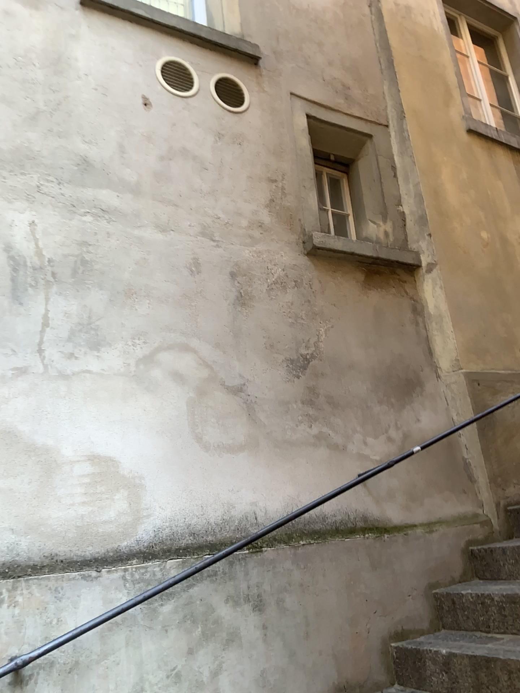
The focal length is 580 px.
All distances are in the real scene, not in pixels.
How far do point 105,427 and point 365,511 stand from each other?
4.14ft

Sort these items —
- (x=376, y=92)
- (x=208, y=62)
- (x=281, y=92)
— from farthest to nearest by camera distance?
(x=376, y=92) > (x=281, y=92) > (x=208, y=62)

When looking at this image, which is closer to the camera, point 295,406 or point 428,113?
point 295,406

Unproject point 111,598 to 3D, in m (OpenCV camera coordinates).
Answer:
(-0.52, 0.88, 2.02)

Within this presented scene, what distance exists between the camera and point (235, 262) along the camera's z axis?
304 cm

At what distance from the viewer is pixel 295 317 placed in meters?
3.09

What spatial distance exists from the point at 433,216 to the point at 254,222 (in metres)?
1.24

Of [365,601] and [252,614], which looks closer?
[252,614]

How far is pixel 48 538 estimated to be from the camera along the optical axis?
2.05m

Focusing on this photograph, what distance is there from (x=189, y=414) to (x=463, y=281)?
2.03 metres

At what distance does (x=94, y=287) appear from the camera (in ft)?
8.46

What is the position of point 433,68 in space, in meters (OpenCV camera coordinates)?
(1.28, -2.07, 4.32)

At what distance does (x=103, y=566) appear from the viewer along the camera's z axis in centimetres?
207

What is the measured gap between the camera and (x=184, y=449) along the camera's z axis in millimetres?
2467

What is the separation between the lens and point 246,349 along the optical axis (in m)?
2.86

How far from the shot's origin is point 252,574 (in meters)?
2.30

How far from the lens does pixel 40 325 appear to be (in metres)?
2.39

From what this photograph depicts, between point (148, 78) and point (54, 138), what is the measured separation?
70 centimetres

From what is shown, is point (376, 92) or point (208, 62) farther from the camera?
point (376, 92)

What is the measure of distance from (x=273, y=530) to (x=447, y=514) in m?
1.00

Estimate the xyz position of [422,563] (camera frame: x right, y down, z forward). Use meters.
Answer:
(0.75, 1.02, 2.70)

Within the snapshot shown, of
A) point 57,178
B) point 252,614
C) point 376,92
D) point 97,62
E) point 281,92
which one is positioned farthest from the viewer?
point 376,92

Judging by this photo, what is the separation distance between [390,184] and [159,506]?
2.61 m
